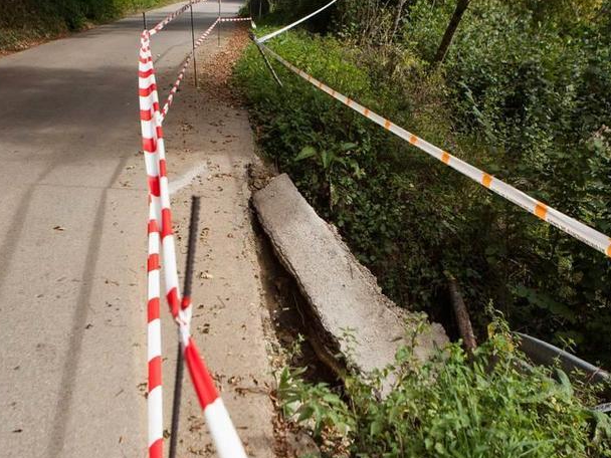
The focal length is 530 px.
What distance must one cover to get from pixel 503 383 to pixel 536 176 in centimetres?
398

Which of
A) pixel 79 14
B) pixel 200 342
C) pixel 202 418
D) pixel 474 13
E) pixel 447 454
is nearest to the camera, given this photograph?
pixel 447 454

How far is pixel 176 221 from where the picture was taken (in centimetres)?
491

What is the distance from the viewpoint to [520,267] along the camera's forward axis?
637 centimetres

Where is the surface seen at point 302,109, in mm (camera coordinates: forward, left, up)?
(7302, 35, 1640)

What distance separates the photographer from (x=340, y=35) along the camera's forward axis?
12912mm

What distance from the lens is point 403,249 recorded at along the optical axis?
6.44 m

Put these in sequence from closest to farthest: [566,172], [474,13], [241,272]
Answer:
[241,272] < [566,172] < [474,13]

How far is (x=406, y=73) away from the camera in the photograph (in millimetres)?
10249

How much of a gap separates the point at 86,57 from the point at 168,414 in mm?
10711

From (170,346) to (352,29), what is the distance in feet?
35.3

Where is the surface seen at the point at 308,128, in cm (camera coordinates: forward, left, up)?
(693, -3, 132)

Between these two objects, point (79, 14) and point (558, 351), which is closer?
point (558, 351)

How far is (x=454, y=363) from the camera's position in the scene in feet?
9.83

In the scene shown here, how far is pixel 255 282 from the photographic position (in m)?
4.30

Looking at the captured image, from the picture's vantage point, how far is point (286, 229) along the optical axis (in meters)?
5.05

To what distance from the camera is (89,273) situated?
4.01m

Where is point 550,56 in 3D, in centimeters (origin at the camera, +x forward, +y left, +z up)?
(1147, -529, 372)

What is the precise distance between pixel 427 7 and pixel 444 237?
30.1 feet

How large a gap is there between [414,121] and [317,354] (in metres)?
4.92

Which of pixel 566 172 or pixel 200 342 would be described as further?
pixel 566 172

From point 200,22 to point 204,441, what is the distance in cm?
2118

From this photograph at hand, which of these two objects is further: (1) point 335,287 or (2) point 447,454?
(1) point 335,287
